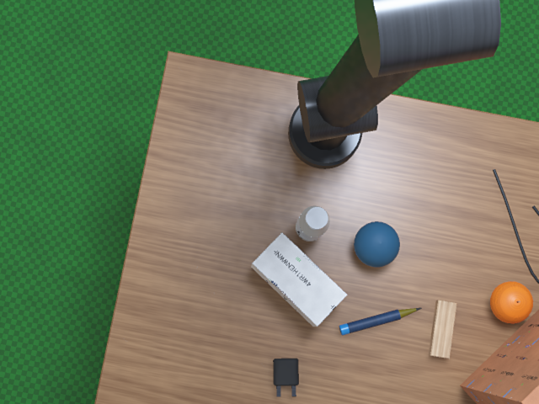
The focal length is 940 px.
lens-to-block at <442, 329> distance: 1.4 m
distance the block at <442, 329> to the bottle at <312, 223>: 0.3 m
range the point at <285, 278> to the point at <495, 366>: 0.3 m
